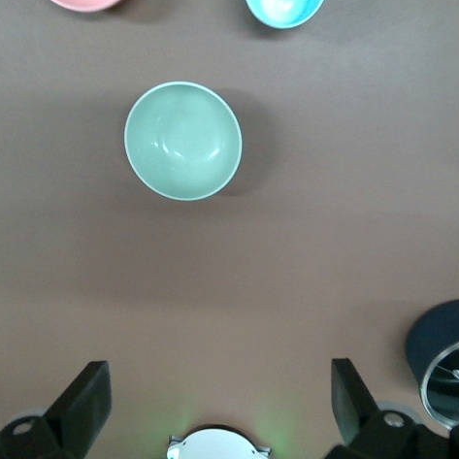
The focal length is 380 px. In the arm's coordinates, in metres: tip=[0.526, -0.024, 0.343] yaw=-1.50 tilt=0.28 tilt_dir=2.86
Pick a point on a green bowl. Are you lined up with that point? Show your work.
Green bowl: pixel (182, 138)
Where the gripper would land: (262, 173)
Error right in the image ≈ -0.098 m
Error up in the image ≈ 0.047 m
Image right, in the arm's axes = (cos(yaw), sin(yaw)) = (cos(-1.50), sin(-1.50)) = (0.071, -0.997)
Image up, in the arm's axes = (-sin(yaw), cos(yaw)) = (0.997, 0.071)
Move = error right × image right + error up × image up = -0.098 × (0.071, -0.997) + 0.047 × (0.997, 0.071) = (0.040, 0.101) m
Goal = tip + move = (0.526, -0.024) + (0.040, 0.101) = (0.566, 0.077) m
Length of the move = √(0.040² + 0.101²) = 0.109 m
Lined up (within 0.02 m)? 0.109 ≥ 0.02, so no
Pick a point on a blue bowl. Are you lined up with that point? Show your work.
Blue bowl: pixel (278, 10)
Where the gripper would land: (262, 173)
Error right in the image ≈ 0.015 m
Error up in the image ≈ 0.185 m
Image right, in the arm's axes = (cos(yaw), sin(yaw)) = (cos(-1.50), sin(-1.50)) = (0.071, -0.997)
Image up, in the arm's axes = (-sin(yaw), cos(yaw)) = (0.997, 0.071)
Move = error right × image right + error up × image up = 0.015 × (0.071, -0.997) + 0.185 × (0.997, 0.071) = (0.186, -0.002) m
Goal = tip + move = (0.526, -0.024) + (0.186, -0.002) = (0.712, -0.026) m
Length of the move = √(0.186² + (-0.002)²) = 0.186 m
Lined up (within 0.02 m)? 0.186 ≥ 0.02, so no
